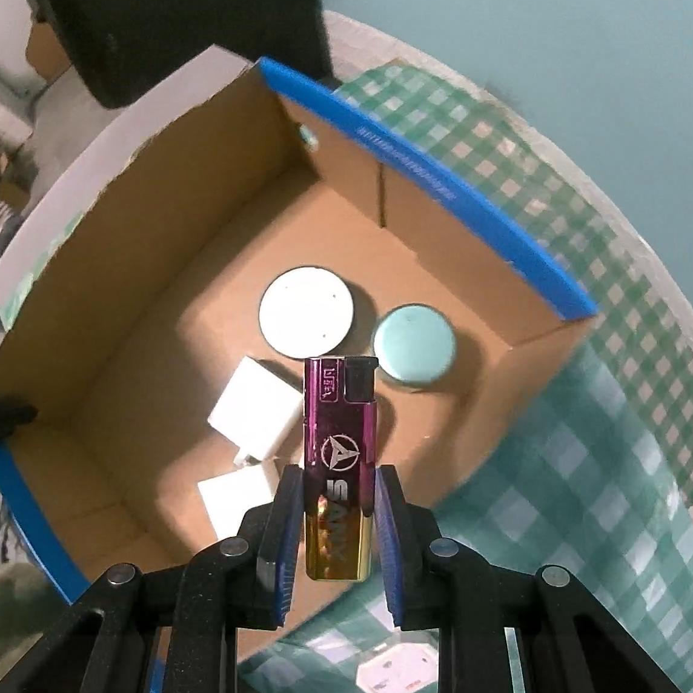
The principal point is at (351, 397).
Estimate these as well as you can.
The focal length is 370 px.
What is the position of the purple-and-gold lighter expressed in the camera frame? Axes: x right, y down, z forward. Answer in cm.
(0.1, 0.7, 11.5)

